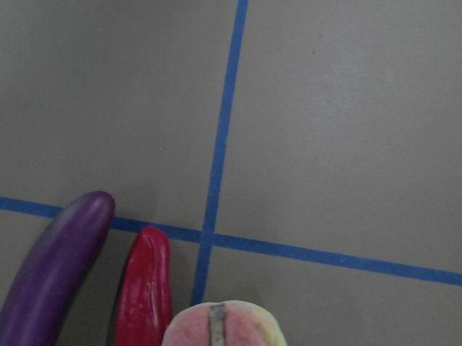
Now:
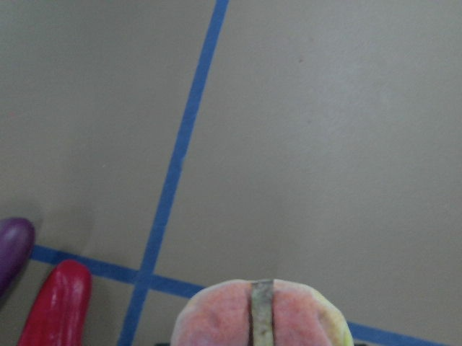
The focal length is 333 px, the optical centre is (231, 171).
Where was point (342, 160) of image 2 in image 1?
[338, 151]
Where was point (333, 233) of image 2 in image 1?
[334, 212]
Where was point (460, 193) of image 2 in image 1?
[439, 173]
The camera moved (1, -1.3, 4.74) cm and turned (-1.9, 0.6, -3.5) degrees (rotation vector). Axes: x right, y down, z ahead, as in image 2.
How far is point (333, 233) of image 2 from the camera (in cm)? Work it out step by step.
Same point in image 1: (334, 212)
Lens distortion: small
With the camera's turn undone = (334, 212) rotated by (1.9, -0.6, 3.5) degrees = (327, 207)
Disparity in y = 207 - 233 = -26 px
Pixels from centre = 207 - 171 = 36 px
Depth = (focal length * move down - pixels from centre * move ahead) / disparity = (333 * (-1.3) - 36 * 4.74) / (-26) = (-432.9 - 170.64) / (-26) = -603.54 / (-26) = 23.2 cm
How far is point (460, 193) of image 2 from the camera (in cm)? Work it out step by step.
Same point in image 1: (439, 173)
Lens distortion: small
With the camera's turn undone = (439, 173) rotated by (1.9, -0.6, 3.5) degrees = (434, 174)
Disparity in x = 434 - 460 = -26 px
Pixels from centre = 434 - 231 = 203 px
Depth = (focal length * move right - pixels from centre * move ahead) / disparity = (333 * 1 - 203 * 4.74) / (-26) = (333 - 962.22) / (-26) = -629.22 / (-26) = 24.2 cm
